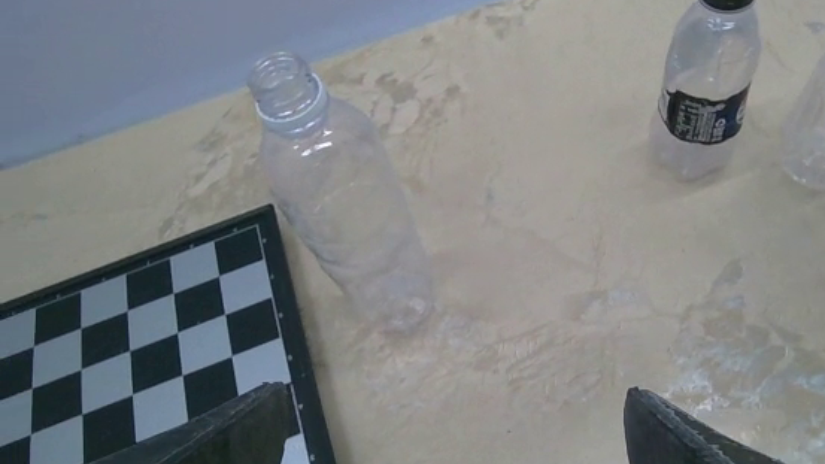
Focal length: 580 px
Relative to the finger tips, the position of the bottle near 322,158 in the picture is higher.
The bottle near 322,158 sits 16.9 centimeters from the gripper's fingertips.
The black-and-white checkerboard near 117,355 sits 36.3 centimeters from the gripper's fingertips.
